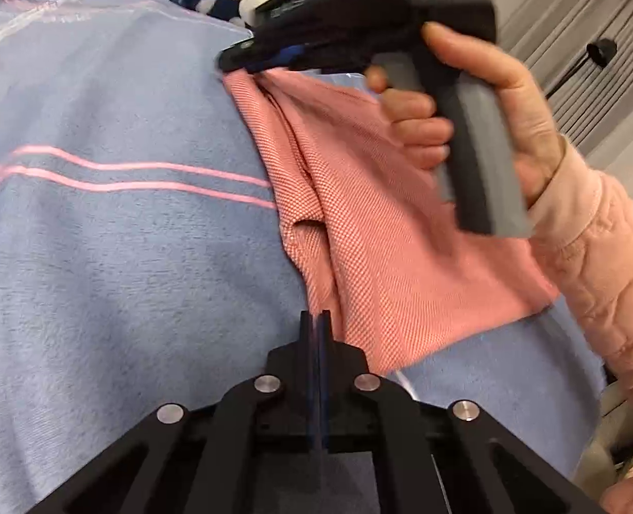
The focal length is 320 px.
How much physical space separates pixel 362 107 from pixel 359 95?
0.033m

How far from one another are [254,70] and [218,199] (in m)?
0.124

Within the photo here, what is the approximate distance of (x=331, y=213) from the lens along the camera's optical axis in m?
0.143

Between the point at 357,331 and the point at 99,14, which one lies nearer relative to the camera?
the point at 357,331

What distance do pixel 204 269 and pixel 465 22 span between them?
0.156 meters

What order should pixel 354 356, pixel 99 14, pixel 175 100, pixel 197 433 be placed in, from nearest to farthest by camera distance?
pixel 197 433 < pixel 354 356 < pixel 175 100 < pixel 99 14

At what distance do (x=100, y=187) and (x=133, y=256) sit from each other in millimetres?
38

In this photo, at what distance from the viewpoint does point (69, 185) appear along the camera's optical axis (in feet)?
0.329

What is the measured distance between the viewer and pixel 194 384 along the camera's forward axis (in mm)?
90

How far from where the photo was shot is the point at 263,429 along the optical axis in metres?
0.068

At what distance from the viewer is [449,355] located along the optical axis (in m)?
0.158

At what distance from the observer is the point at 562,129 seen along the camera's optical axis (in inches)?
40.40

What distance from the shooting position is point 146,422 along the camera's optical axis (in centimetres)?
6.2

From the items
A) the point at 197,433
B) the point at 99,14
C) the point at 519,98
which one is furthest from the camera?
the point at 99,14

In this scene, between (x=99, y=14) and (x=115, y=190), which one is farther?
(x=99, y=14)

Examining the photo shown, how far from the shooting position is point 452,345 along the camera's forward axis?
0.164 metres

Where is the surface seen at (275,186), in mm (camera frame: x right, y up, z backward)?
(-21, 35, -154)

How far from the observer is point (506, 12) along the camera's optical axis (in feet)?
3.695

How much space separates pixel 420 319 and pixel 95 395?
0.140 m

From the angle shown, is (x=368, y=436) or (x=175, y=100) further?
(x=175, y=100)

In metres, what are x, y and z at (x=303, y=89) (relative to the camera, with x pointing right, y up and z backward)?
(-0.011, 0.135, -0.229)

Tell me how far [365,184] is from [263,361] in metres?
0.120

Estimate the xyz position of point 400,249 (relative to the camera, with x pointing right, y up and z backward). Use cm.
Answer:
(4.6, 0.4, -16.8)
